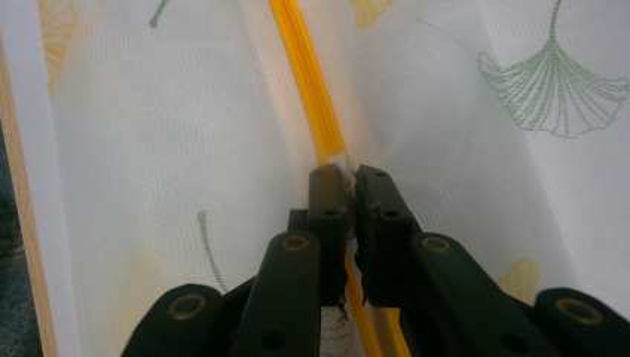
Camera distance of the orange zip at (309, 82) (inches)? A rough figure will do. 4 in
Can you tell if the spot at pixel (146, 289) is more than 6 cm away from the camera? yes
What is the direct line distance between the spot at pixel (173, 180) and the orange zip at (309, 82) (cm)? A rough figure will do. 6 cm
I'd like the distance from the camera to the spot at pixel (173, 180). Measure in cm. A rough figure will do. 12 cm
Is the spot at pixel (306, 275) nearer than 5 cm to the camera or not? no
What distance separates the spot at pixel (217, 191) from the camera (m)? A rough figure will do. 0.11 m
